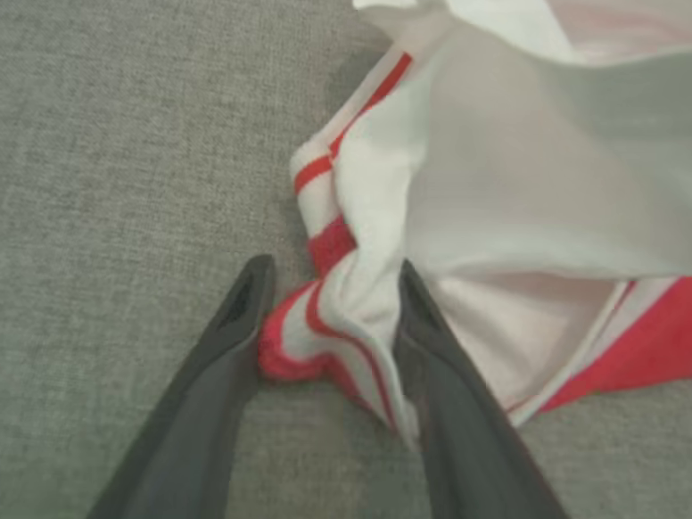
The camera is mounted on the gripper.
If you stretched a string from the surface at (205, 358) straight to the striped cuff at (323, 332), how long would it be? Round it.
about 0.02 m
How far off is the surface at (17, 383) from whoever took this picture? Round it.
about 0.08 m
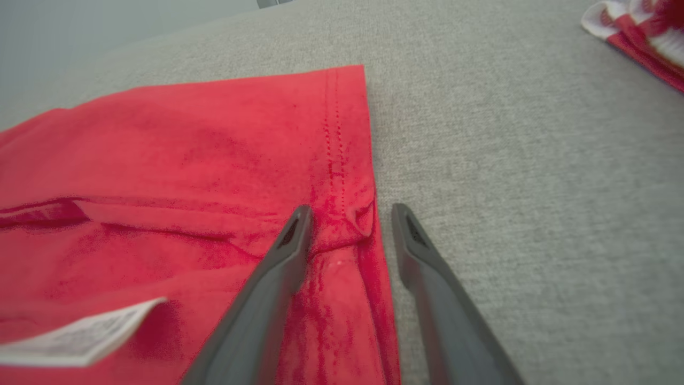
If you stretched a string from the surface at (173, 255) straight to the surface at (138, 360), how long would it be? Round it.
about 0.04 m
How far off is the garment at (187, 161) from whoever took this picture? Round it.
about 0.11 m
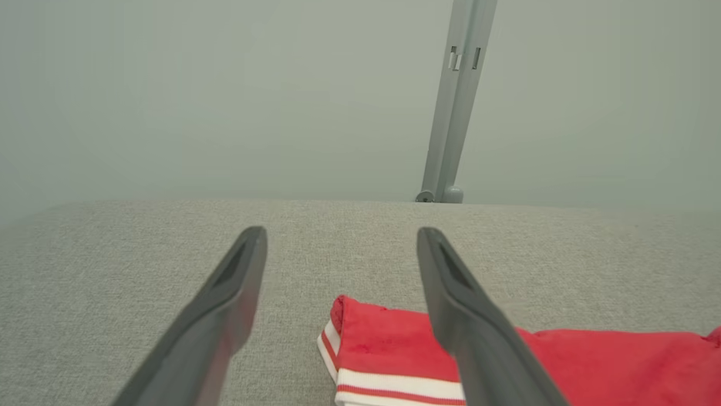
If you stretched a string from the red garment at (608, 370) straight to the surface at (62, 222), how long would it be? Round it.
about 0.46 m
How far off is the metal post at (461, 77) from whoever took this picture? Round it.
about 0.67 m
